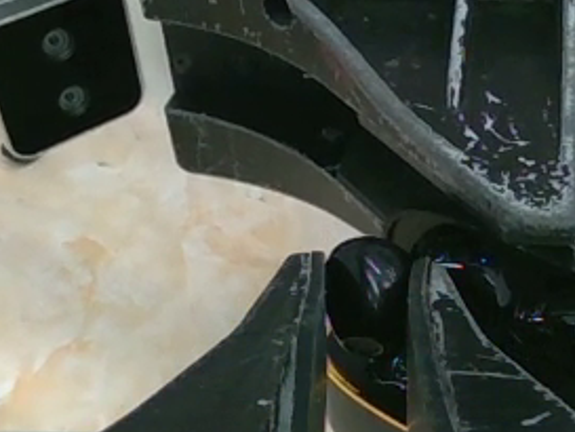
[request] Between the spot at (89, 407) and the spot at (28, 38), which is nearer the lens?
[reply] the spot at (28, 38)
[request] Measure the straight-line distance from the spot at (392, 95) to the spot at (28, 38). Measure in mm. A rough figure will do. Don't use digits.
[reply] one hundred eleven millimetres
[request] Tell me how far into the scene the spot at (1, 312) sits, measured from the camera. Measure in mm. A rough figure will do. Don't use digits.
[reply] four hundred five millimetres
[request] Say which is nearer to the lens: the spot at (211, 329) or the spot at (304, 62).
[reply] the spot at (304, 62)
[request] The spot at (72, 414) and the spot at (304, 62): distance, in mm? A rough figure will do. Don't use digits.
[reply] two hundred thirty-one millimetres
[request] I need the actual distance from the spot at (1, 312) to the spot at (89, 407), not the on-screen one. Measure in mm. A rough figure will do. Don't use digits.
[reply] sixty-four millimetres
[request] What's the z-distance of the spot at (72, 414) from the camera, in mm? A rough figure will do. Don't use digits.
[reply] three hundred seventy-three millimetres
